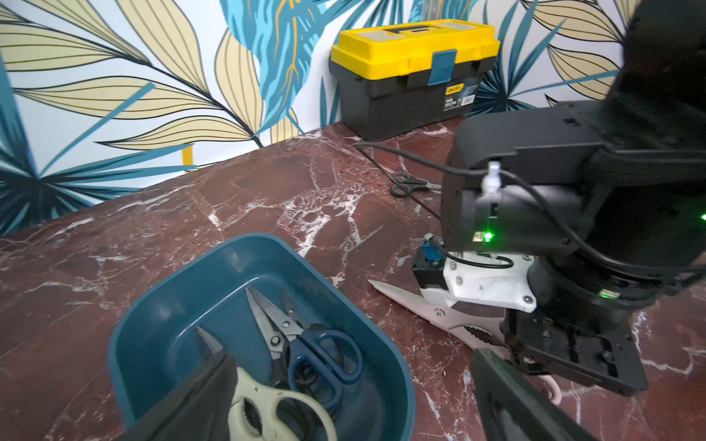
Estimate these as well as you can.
In the approach direction, what's the distance between the fingertips and the black-handled scissors at (405, 181)?
[a] 67 cm [b] 37 cm
=> b
Sideways, where's the black-handled scissors at (405, 181) compared to the fingertips?
[a] left by 10 cm [b] right by 10 cm
=> b
